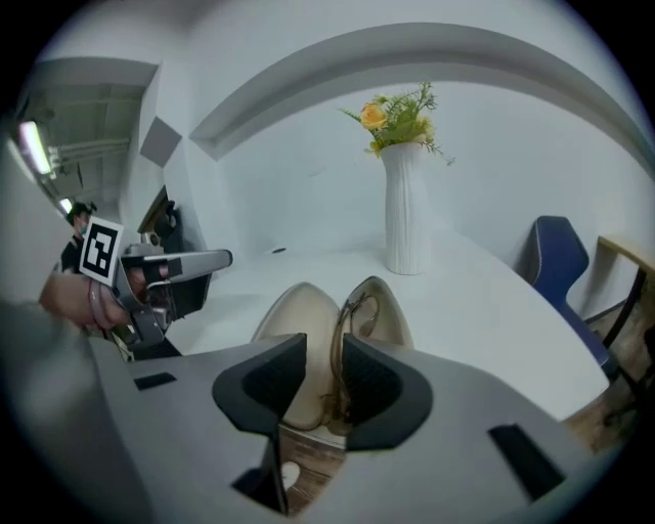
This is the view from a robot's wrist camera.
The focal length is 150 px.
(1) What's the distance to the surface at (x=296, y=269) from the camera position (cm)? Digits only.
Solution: 43
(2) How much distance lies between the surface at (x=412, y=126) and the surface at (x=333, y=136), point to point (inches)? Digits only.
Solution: 17
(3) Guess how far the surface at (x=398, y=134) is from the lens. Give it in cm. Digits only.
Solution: 19
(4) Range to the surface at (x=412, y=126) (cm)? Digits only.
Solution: 18
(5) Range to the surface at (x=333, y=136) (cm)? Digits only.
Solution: 50
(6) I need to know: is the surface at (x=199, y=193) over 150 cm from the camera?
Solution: No.
